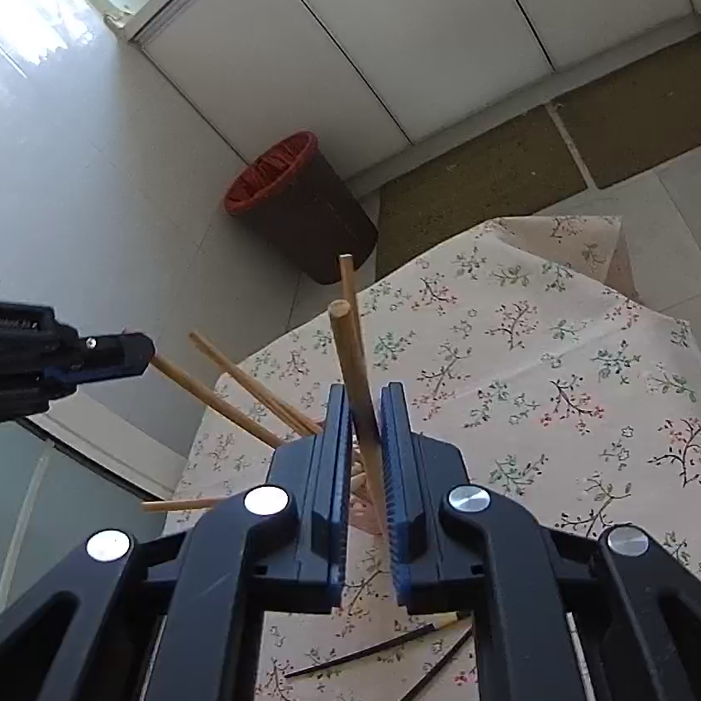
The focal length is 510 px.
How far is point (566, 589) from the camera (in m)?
0.064
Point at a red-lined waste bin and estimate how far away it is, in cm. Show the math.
Location: (288, 194)
Edges: (267, 240), (344, 184)
Apparent span = sqrt((344 - 267)**2 + (240 - 184)**2) = 95 px
True span ~ 21.2 cm
Depth = focal length * true span / apparent span = 510 * 21.2 / 95 = 113.8 cm
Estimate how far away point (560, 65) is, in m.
1.066
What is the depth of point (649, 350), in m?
0.366
